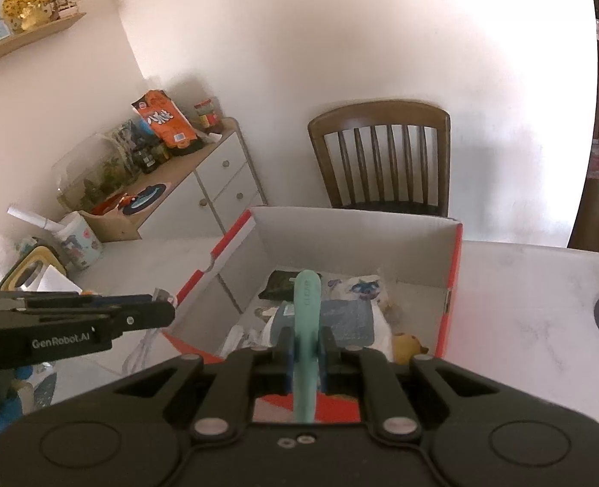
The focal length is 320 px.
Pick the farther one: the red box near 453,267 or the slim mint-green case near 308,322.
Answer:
The red box.
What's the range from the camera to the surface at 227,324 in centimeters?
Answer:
About 41.1 cm.
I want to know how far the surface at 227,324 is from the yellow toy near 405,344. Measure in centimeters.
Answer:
About 23.5 cm.
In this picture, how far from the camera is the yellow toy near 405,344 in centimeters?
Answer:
About 28.9 cm.
